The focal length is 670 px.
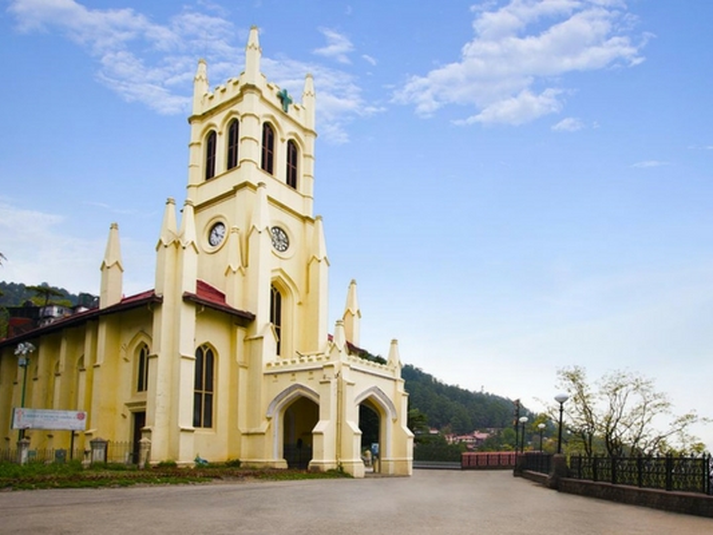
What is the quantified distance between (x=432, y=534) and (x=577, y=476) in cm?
1236

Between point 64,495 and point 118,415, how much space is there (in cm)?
1624

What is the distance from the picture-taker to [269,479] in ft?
71.7

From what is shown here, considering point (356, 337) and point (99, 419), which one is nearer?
point (99, 419)

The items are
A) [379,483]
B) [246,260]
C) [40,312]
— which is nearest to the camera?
[379,483]

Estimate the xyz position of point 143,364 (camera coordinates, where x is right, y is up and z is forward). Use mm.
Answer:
(-9386, -4276, 29343)

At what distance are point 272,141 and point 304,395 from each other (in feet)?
50.5

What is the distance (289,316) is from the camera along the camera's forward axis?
114 feet

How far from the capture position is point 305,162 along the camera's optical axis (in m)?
39.0

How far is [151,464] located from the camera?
25.3 metres

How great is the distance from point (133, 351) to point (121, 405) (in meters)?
2.43

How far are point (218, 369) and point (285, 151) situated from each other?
45.2 feet

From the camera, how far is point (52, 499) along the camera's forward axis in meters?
12.7

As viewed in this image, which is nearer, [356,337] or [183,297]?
[183,297]

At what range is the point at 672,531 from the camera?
10.5 meters

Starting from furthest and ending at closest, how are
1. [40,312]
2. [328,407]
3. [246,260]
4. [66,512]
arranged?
[40,312], [246,260], [328,407], [66,512]

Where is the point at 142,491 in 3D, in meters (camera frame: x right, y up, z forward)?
(-4.95, -5.18, 15.38)

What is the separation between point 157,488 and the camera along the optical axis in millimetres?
16350

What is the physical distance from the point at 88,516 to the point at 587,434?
34.6 m

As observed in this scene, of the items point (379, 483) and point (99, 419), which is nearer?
point (379, 483)

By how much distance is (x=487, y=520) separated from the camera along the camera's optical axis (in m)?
11.2

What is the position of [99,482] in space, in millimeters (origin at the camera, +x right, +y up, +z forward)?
(-6351, -5306, 16437)

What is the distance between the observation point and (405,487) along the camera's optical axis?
20.6 m
